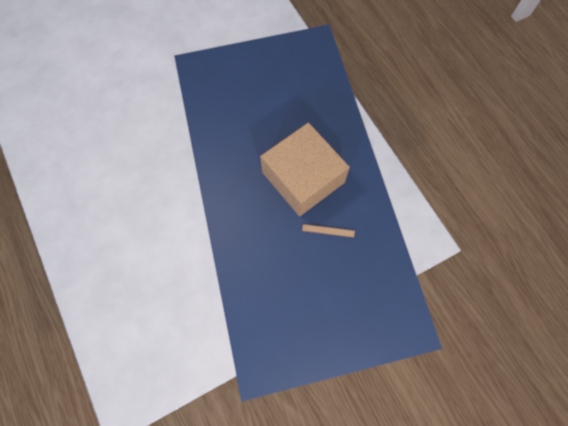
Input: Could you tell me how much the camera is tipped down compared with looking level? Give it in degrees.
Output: 71°
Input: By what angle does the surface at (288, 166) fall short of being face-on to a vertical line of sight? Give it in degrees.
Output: 0°
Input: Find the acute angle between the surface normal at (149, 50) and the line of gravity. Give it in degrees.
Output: 0°
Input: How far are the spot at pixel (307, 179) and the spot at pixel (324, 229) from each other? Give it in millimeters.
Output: 99 mm
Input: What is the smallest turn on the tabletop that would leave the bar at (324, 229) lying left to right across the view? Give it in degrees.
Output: 8°
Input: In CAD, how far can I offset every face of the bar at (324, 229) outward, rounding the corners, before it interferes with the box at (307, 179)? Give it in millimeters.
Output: 17 mm
